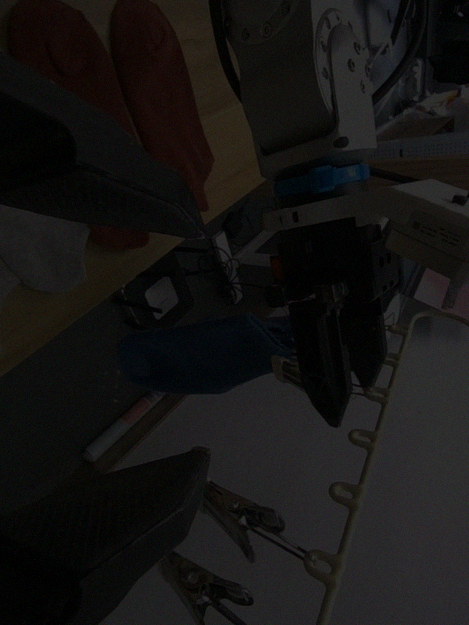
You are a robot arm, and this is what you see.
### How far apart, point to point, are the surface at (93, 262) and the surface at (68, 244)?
Approx. 3.2 centimeters.

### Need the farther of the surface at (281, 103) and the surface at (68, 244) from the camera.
The surface at (68, 244).

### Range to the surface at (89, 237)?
Approx. 34.5 centimeters.

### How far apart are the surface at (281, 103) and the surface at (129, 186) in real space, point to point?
Approx. 14.6 centimeters.

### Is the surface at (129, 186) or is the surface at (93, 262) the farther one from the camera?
The surface at (93, 262).

